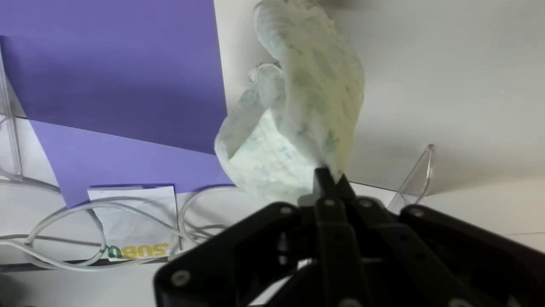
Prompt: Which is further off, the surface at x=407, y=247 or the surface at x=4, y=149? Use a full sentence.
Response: Checking the surface at x=407, y=247 against the surface at x=4, y=149, the farther from the camera turns out to be the surface at x=4, y=149.

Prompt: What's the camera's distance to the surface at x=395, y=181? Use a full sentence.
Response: Measured from the camera, the surface at x=395, y=181 is 55.3 centimeters away.

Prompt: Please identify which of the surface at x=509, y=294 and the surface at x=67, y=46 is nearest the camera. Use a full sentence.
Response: Comparing how far the surface at x=509, y=294 and the surface at x=67, y=46 are from the camera, the nearer is the surface at x=509, y=294.

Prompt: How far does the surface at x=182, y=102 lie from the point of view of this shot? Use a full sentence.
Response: The surface at x=182, y=102 lies at roughly 42.8 centimeters from the camera.

